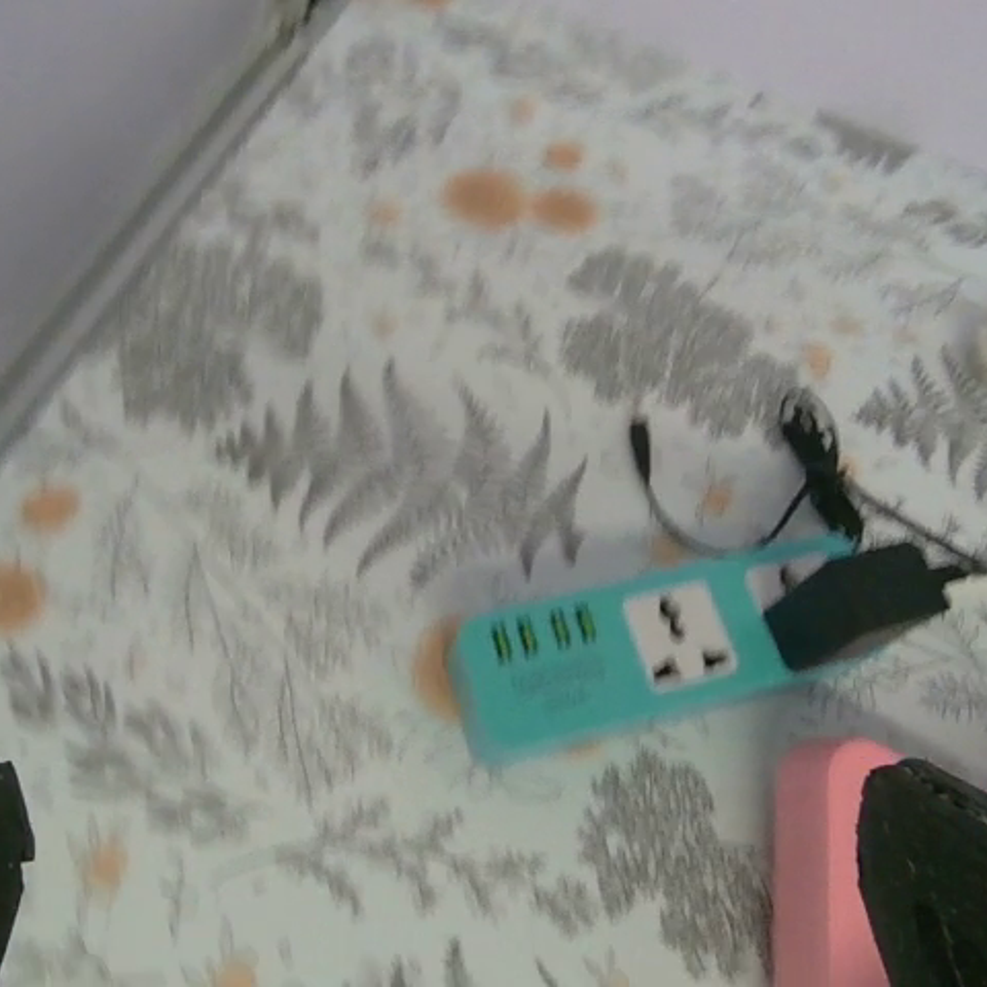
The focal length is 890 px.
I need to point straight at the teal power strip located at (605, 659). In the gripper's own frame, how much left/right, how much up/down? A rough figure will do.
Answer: Move the gripper 0.06 m to the right and 0.11 m down.
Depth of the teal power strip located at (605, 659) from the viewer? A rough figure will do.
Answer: Close to 0.31 m.
